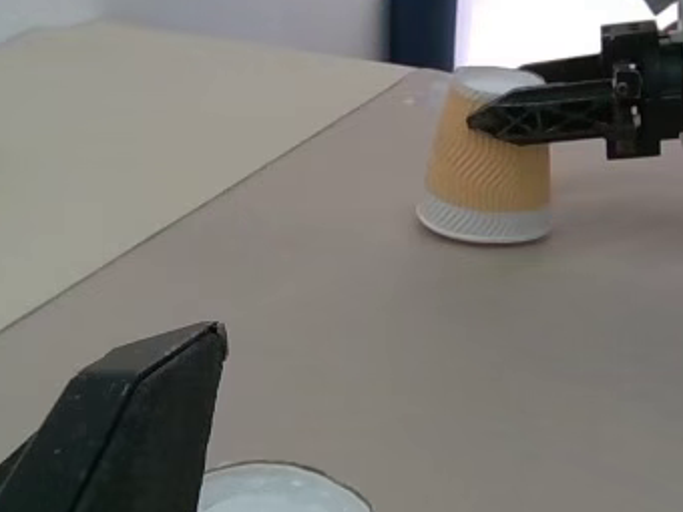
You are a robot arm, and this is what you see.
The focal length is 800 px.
Using depth, how far is pixel <175, 462> from pixel <631, 370>?
1) 58.6 centimetres
2) 29.3 centimetres
3) 14.6 centimetres
Answer:
2
Using depth, how far is pixel <513, 153> from pixel <505, 111>?
1) 4.9 centimetres
2) 1.3 centimetres
3) 9.5 centimetres
4) 2.5 centimetres
Answer:
4
Using depth, how far is pixel <571, 221> from pixel <438, 141>?
1) 17.6 centimetres
2) 9.8 centimetres
Answer:
2
Which is further into the scene, pixel <571, 221> or pixel <631, 370>?
1) pixel <631, 370>
2) pixel <571, 221>
Answer:
2
Tell me how far into the scene pixel <505, 111> sits, measured from the camera.
1) 40.8 centimetres
2) 81.4 centimetres
Answer:
1
Please tell me whether pixel <438, 141> or pixel <175, 462> is farther from the camera.
1) pixel <438, 141>
2) pixel <175, 462>
Answer:
1
